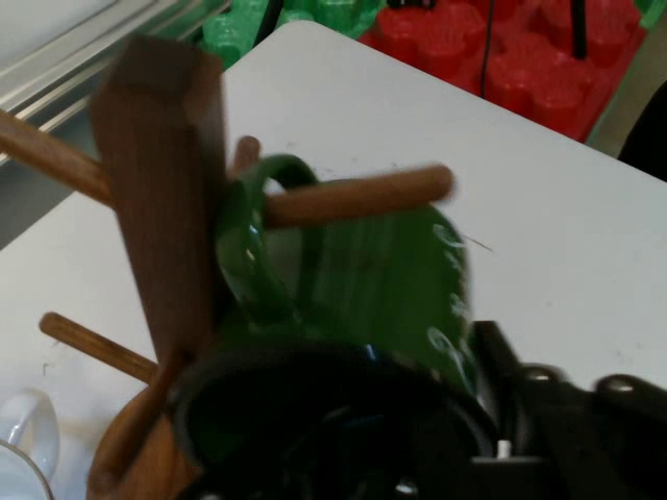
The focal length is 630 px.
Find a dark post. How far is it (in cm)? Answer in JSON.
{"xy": [163, 197], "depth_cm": 15.1}
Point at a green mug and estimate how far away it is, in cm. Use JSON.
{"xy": [366, 282], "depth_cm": 16.8}
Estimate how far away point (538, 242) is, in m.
0.519
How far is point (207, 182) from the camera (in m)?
0.151
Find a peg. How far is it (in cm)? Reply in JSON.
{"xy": [359, 195], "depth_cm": 15.2}
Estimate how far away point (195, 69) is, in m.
0.134
